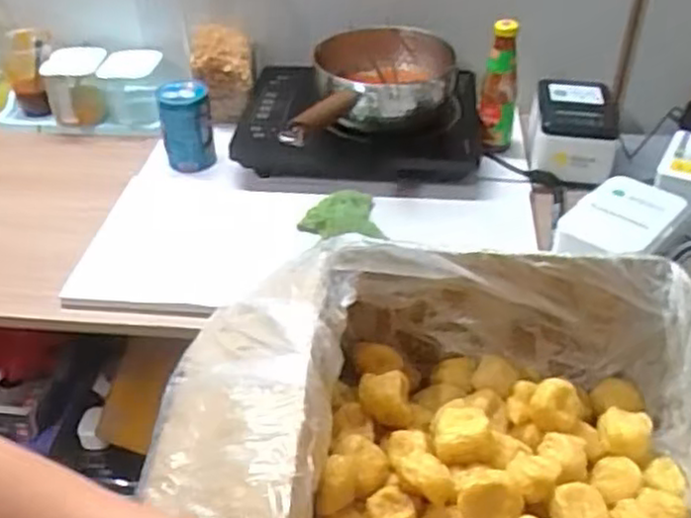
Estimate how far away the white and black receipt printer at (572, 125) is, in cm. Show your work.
Endpoints: (572, 80), (572, 183)
True size ≈ 15.0 cm
Size in pixels = 183 - 80 = 103 px
Focal length ≈ 720 px
Distance = focal length * true size / size in pixels = 720 * 15.0 / 103 = 104.9 cm
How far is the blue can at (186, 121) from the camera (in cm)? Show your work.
Endpoints: (179, 80), (194, 172)
True size ≈ 13.4 cm
Size in pixels = sqrt((194 - 179)^2 + (172 - 80)^2) = 93 px
Distance = focal length * true size / size in pixels = 720 * 13.4 / 93 = 103.7 cm
